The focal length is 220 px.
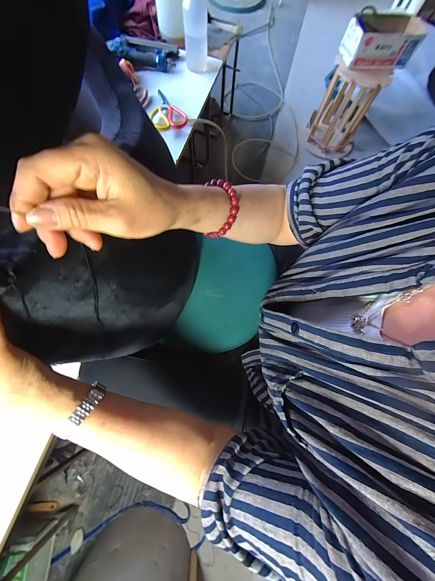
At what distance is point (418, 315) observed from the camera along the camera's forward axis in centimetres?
15.8

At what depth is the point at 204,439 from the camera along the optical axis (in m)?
0.267

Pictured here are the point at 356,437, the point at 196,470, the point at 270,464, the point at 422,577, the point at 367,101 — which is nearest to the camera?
the point at 422,577

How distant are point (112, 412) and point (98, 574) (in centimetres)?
57.7

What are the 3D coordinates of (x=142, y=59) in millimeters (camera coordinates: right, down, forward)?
(-224, -695, 652)

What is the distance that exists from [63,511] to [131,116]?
41.83 inches

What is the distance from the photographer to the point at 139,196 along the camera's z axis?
0.160 metres

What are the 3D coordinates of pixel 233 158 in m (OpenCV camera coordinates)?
(0.085, -0.689, 1.139)

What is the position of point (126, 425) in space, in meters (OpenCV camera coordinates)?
(-0.092, 0.136, 0.226)

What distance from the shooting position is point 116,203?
15.7 cm

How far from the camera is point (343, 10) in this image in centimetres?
121.1

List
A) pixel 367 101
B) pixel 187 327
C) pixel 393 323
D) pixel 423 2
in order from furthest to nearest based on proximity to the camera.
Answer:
pixel 423 2, pixel 367 101, pixel 187 327, pixel 393 323

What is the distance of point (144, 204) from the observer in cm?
16.3

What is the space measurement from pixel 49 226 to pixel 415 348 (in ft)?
0.838

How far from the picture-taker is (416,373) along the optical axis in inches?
5.36

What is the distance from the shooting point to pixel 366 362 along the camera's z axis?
0.160 meters

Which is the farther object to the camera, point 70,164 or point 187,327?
point 187,327

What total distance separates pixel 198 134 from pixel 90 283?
1131mm

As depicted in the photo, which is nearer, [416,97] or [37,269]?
[37,269]

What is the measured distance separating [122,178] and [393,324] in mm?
227

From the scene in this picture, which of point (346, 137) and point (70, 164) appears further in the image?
point (346, 137)

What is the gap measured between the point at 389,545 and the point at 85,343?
1.030 ft

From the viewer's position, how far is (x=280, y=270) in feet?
1.766
